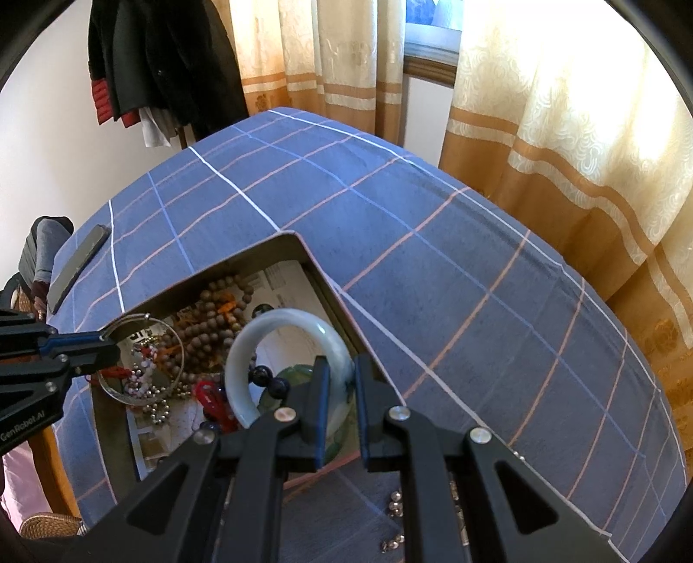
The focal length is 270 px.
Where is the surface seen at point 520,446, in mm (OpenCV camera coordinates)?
(133, 110, 136)

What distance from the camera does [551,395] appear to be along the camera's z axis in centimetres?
15.1

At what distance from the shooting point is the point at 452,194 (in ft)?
0.849

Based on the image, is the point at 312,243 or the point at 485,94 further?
the point at 485,94

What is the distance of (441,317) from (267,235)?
0.173m

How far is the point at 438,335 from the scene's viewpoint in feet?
0.613

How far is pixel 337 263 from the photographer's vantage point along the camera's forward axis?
225 millimetres

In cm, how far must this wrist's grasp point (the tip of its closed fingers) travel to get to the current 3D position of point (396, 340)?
7.1

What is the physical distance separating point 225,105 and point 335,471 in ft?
3.702

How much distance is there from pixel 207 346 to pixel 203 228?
5.96 inches

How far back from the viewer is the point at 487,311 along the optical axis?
19.4 cm

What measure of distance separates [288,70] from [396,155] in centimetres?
71.7

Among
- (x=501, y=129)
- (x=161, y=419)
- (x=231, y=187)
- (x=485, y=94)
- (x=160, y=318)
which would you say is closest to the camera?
(x=161, y=419)

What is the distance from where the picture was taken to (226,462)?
0.201 ft

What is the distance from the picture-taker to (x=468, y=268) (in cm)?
21.5

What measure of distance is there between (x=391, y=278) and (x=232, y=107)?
1033mm

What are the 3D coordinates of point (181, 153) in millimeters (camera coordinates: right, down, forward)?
(-292, -265, 379)

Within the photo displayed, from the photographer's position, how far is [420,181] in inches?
10.76

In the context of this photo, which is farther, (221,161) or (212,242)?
(221,161)

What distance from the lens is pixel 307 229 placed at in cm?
24.7

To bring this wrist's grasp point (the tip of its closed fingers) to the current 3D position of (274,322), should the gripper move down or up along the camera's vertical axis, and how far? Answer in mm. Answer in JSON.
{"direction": "up", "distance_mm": 22}

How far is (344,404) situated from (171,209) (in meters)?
0.325

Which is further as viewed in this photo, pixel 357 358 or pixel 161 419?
pixel 161 419

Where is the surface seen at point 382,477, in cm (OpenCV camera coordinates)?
(2.8, 11.6, 13.9)

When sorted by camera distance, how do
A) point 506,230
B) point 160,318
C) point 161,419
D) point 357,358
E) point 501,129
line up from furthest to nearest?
point 501,129 > point 506,230 > point 160,318 > point 161,419 > point 357,358

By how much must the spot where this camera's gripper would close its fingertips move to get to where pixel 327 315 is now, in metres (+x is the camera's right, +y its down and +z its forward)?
(-0.009, -0.021, 0.066)

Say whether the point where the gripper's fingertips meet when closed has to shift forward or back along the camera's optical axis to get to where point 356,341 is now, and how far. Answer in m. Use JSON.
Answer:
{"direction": "forward", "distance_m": 0.030}
